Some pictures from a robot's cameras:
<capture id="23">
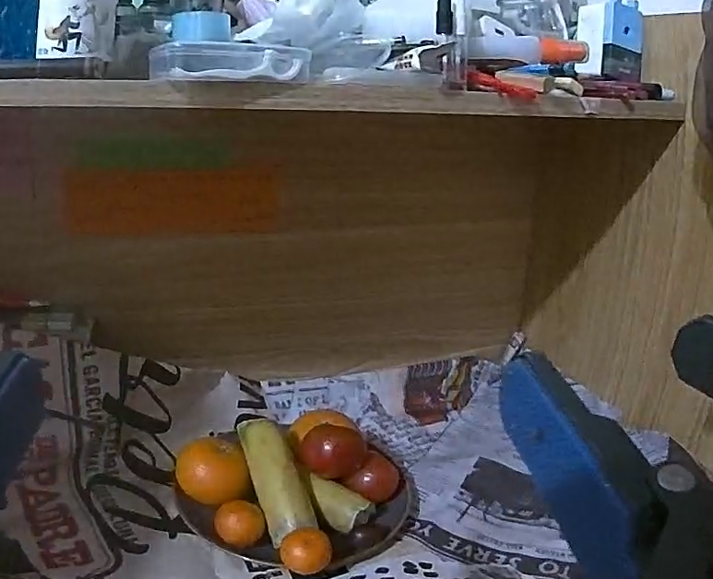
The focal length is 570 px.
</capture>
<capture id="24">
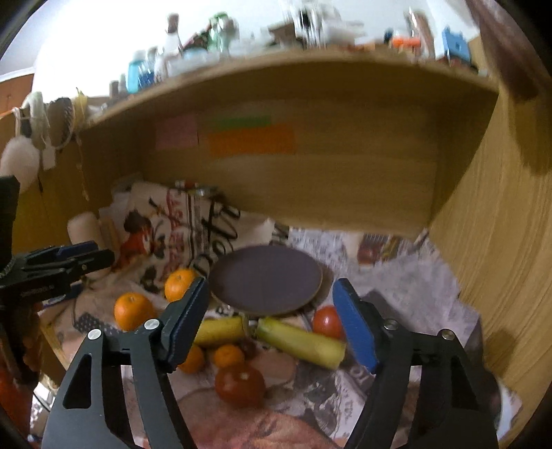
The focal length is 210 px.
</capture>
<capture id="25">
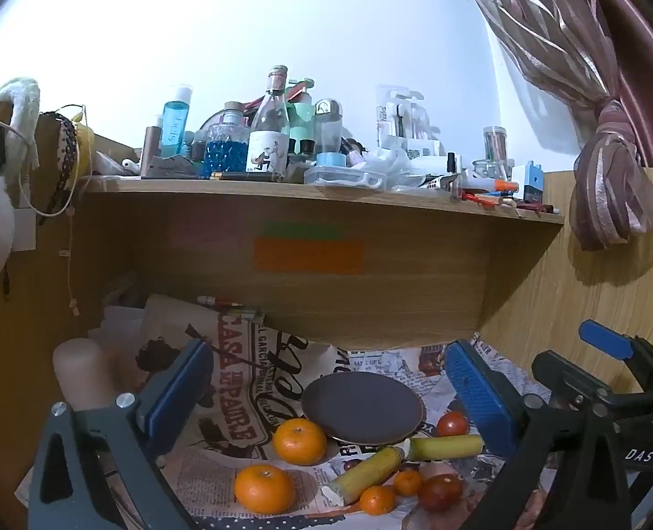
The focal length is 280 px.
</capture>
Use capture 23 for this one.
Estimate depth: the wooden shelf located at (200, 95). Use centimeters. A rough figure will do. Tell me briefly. 29 centimetres from the camera.
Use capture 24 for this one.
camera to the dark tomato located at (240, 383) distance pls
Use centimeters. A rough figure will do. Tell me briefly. Approximately 15 centimetres.
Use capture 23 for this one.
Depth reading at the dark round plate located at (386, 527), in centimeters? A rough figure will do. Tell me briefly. About 42 centimetres.
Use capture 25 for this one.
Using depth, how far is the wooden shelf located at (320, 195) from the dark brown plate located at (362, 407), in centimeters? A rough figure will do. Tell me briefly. Around 34 centimetres.
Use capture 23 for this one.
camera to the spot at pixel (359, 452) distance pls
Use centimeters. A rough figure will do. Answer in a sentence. Its depth is about 44 centimetres.
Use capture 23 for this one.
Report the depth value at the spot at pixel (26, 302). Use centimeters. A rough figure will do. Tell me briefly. Maybe 47 centimetres.
